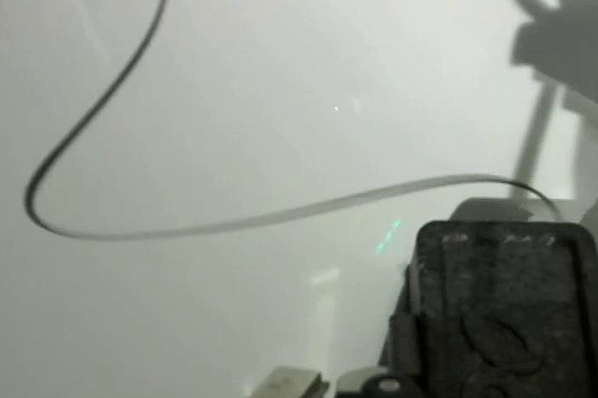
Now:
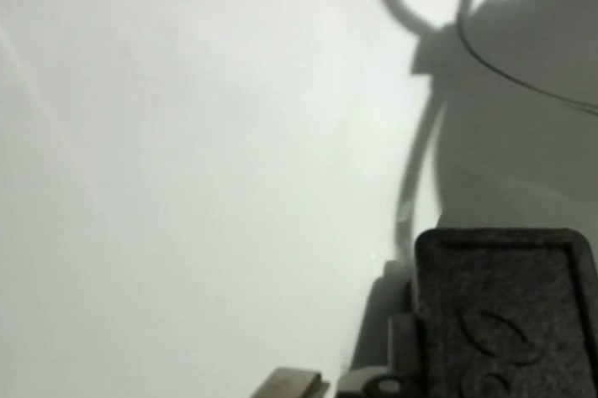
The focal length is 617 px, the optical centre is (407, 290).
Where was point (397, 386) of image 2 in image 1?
on the gripper
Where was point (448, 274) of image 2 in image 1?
moved
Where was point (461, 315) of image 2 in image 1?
moved
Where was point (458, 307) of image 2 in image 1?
moved
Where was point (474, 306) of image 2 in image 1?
moved
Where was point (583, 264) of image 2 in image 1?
on the gripper
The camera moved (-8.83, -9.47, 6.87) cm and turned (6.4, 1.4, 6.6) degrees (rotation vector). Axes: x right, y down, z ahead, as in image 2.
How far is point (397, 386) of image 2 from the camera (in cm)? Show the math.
Match in image 1: it moves with the camera, so can't triangulate
Depth ≈ 12.2 cm
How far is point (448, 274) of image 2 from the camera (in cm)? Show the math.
Match in image 1: it moved, so can't triangulate
Depth ≈ 16.2 cm
